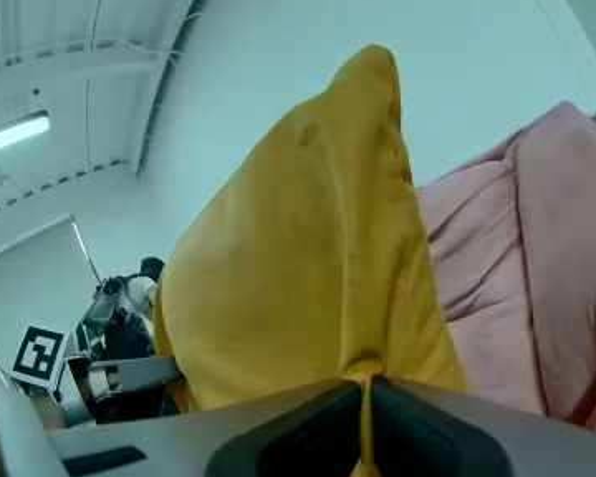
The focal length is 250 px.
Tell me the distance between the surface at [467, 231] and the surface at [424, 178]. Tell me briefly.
About 73.3 centimeters, straight-line.
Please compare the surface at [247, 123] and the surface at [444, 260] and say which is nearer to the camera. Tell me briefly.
The nearer one is the surface at [444, 260].
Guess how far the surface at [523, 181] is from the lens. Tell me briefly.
24.1 centimeters or so.
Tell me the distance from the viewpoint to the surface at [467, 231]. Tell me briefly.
The surface at [467, 231] sits about 30.5 centimeters away.
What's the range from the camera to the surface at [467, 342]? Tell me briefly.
28.5 centimeters, roughly.
